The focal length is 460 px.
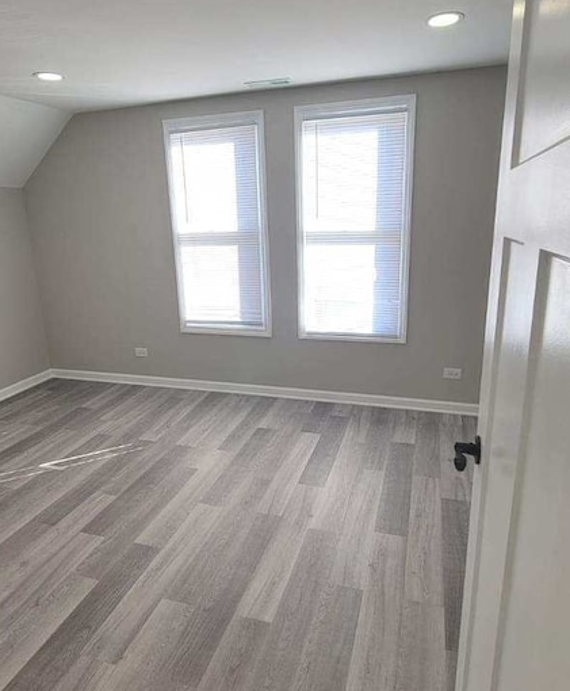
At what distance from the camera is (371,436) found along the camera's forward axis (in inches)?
127

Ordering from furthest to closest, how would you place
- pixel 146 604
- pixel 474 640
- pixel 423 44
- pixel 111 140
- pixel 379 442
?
pixel 111 140 → pixel 379 442 → pixel 423 44 → pixel 146 604 → pixel 474 640

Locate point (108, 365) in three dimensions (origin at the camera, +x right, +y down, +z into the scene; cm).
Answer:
(-172, 19, 442)

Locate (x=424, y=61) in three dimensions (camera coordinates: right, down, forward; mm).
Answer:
(848, -1731, 2802)

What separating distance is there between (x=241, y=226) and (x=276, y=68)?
3.95 ft

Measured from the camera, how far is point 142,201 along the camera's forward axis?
12.7ft

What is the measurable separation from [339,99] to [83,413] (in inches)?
123

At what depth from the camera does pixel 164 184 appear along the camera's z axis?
377 centimetres

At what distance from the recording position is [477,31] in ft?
7.61

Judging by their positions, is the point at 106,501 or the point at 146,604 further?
the point at 106,501

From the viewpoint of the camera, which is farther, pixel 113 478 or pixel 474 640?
pixel 113 478

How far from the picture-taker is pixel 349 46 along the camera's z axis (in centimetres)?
247

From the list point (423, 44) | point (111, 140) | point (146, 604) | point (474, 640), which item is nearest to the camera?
point (474, 640)

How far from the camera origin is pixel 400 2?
1.94 metres

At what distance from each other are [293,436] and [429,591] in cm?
149

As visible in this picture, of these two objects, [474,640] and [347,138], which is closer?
[474,640]

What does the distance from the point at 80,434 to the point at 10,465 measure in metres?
0.52

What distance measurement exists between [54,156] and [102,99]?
90 centimetres

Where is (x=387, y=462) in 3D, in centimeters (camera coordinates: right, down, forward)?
(64, 74, 289)

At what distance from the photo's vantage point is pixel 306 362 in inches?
151

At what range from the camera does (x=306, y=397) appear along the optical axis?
3.90m

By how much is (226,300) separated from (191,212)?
0.79 m

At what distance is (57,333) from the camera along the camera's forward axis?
4509 mm
